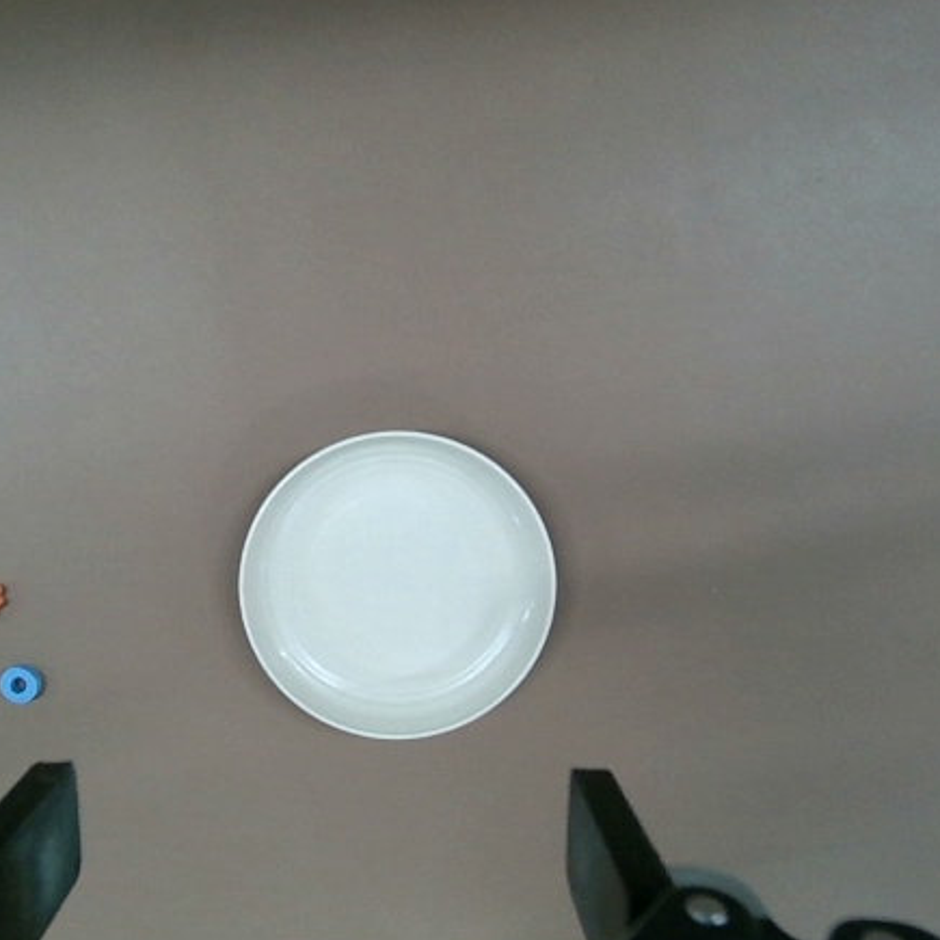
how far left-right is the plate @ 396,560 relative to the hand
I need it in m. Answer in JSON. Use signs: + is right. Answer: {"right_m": 0.021}
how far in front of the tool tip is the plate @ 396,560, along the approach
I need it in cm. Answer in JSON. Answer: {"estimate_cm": 37.4}
